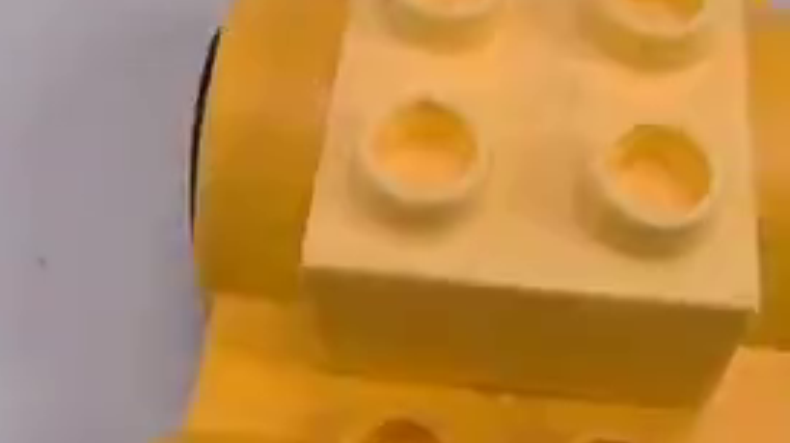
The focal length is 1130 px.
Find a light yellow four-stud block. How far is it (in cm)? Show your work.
Pixel: (536, 128)
Opposite edges: (329, 127), (752, 169)
Apparent span = √((752 - 329)² + (169 - 127)²) = 425 px
Real span ≈ 3.3 cm
Distance = focal length × real span / apparent span = 1130 × 3.3 / 425 = 8.8 cm
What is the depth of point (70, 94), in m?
0.133
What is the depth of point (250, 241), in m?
0.096
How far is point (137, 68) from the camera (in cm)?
13.5
